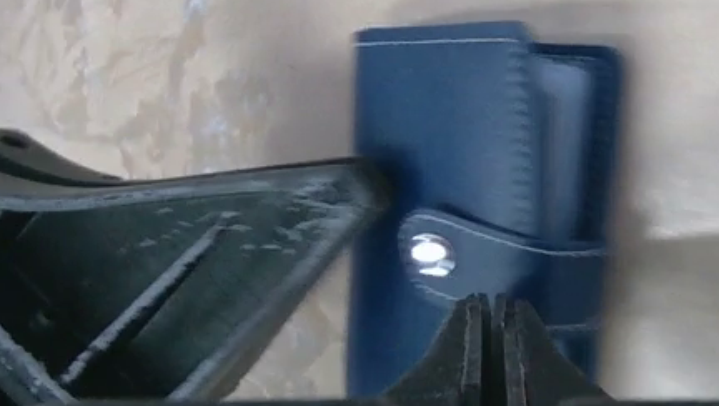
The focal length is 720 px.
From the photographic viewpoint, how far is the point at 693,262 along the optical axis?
146 millimetres

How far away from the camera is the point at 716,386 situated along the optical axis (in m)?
0.145

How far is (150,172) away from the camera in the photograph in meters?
0.340

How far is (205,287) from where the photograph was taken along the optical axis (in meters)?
0.182

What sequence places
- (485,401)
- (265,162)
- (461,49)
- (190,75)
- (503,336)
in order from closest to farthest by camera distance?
(485,401) < (503,336) < (461,49) < (265,162) < (190,75)

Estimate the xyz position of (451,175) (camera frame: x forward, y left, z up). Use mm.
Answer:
(169, -22, 6)

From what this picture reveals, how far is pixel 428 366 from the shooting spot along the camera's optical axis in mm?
103

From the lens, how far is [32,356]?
0.179 metres

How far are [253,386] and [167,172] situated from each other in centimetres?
10.0

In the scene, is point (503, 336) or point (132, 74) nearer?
point (503, 336)

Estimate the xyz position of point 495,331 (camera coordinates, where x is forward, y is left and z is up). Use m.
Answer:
(0.119, -0.023, -0.021)

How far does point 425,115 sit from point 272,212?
42 millimetres

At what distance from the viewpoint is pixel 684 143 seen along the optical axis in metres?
0.145

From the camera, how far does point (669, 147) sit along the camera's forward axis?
14.8 cm

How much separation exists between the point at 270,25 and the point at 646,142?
151 millimetres

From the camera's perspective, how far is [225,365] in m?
0.180

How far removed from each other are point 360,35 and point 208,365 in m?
0.089

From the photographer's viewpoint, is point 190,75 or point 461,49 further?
point 190,75

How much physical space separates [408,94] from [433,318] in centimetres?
5.6

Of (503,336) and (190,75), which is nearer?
(503,336)

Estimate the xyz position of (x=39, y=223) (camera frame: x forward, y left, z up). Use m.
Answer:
(0.192, 0.075, -0.004)

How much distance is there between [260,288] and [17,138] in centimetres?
9.8

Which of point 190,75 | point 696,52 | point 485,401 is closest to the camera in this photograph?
point 485,401
